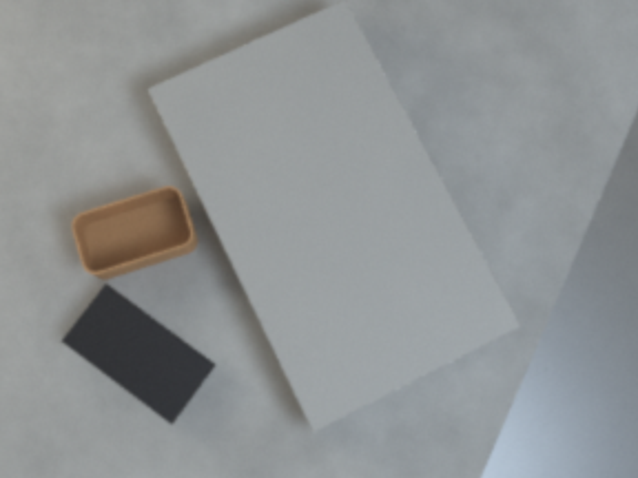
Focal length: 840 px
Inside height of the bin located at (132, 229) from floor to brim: 1.1 inches
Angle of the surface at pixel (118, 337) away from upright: 90°
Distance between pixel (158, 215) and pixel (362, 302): 5.8 inches
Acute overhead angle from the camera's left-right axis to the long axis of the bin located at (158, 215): 18°
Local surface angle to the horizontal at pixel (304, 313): 0°
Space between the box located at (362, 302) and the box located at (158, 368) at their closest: 1.4 inches
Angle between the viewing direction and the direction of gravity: 10°
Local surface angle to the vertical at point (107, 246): 90°
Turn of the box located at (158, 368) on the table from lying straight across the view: 36°
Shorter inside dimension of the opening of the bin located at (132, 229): 1.5 inches
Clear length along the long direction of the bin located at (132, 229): 2.7 inches
